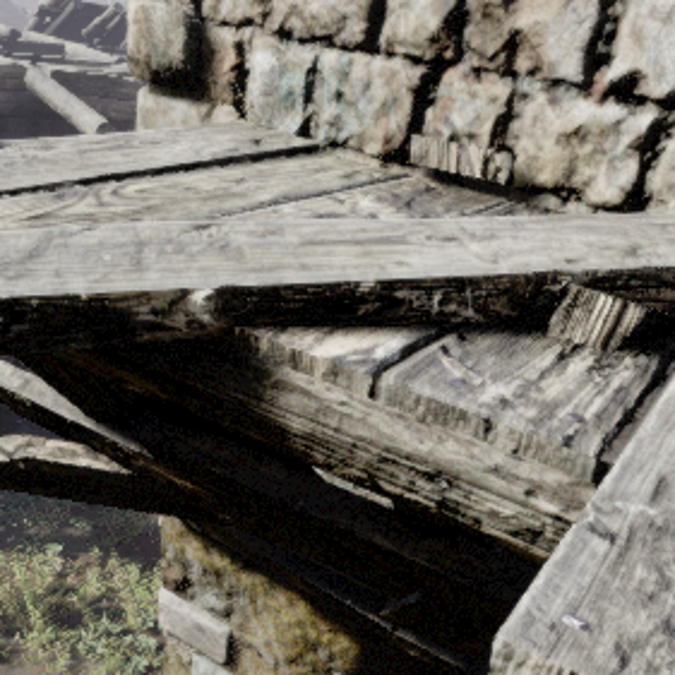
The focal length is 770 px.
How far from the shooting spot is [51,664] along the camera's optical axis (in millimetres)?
8777

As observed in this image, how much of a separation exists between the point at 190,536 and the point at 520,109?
3.48 m

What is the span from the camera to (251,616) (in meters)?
5.13

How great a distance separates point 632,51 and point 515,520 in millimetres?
2242

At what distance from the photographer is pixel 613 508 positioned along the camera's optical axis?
1179mm

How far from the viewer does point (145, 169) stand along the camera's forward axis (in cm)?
298

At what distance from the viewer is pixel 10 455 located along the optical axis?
12.9 ft

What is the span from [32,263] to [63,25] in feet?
79.8

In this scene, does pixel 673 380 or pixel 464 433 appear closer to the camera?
pixel 464 433

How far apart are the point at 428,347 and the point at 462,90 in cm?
200

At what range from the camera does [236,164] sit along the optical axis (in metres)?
3.39

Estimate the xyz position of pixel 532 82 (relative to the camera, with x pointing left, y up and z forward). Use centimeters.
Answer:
(-79, 98, 327)

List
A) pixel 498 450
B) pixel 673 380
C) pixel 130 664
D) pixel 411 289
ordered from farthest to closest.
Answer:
1. pixel 130 664
2. pixel 411 289
3. pixel 673 380
4. pixel 498 450

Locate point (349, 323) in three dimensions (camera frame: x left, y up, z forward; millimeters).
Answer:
(-32, 20, 1813)

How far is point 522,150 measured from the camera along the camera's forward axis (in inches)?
132

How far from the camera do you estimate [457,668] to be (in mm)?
3570

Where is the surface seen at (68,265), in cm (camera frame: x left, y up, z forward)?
(59, 14, 179)

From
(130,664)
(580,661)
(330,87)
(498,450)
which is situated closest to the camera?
(580,661)

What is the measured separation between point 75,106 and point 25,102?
4.98 feet

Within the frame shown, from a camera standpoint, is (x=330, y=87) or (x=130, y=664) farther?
(x=130, y=664)

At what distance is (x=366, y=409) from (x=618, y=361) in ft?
2.09

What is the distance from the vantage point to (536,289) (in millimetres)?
1919

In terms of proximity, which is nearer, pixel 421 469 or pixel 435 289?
pixel 421 469
